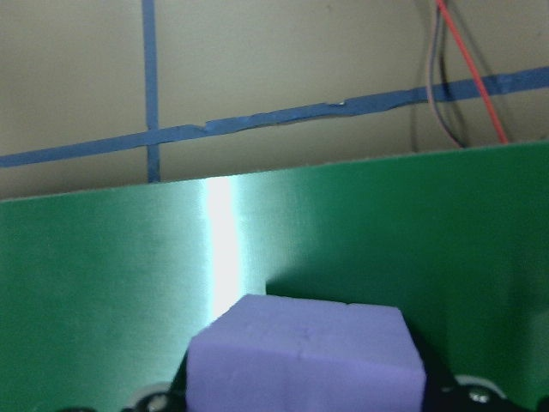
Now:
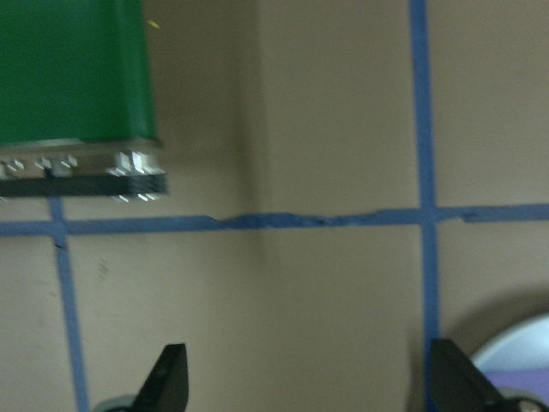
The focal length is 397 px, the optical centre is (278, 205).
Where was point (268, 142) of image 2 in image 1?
out of view
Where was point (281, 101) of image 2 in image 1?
out of view
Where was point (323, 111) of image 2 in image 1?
out of view
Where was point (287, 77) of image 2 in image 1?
out of view
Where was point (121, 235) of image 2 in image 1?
out of view
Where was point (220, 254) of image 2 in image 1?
out of view
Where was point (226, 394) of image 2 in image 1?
out of view
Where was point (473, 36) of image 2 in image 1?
out of view
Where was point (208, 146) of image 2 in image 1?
out of view
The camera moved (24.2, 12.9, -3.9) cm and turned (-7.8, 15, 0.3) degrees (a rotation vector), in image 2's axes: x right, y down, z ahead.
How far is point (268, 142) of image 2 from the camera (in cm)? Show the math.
Match in image 1: out of view, so can't triangulate
Estimated depth ≈ 25.3 cm
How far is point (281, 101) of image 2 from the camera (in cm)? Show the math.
Match in image 1: out of view, so can't triangulate
Estimated depth ≈ 25.0 cm
